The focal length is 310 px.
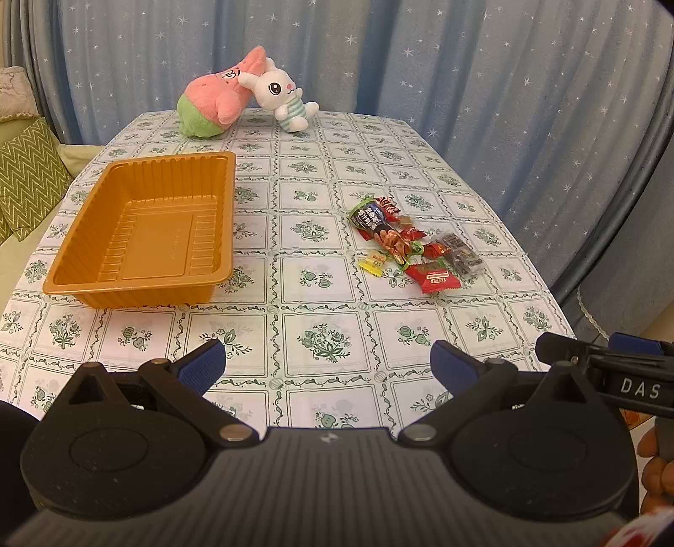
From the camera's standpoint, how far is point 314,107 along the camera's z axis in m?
0.678

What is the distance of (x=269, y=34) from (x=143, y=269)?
31.47 inches

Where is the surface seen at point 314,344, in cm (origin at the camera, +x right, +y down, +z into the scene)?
(-1.4, 8.0, 31.3)

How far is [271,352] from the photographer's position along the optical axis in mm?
300

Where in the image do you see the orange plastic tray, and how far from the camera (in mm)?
(148, 227), 396 mm

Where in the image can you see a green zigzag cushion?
(30, 177)

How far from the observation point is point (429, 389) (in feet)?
0.949

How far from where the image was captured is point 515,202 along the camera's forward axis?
1095 mm

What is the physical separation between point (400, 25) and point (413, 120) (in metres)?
0.315

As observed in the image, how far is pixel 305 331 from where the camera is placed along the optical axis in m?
0.323

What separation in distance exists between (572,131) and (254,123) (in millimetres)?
1105

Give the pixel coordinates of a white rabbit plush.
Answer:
[280, 99]

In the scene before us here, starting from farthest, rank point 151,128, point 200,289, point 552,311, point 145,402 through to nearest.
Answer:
point 151,128 > point 552,311 > point 200,289 > point 145,402

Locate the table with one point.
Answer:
(320, 295)

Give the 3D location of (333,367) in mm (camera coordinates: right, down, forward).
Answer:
(5, 100, 297)

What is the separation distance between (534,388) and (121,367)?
1.083ft

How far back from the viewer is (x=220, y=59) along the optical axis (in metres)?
0.844

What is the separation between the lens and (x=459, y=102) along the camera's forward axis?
0.849 metres

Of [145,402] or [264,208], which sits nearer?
[145,402]

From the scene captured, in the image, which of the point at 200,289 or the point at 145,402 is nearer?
the point at 145,402

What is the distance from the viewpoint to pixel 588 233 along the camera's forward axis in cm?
95.6

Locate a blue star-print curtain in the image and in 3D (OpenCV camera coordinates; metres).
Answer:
(464,63), at (0.423, -0.631, 0.763)
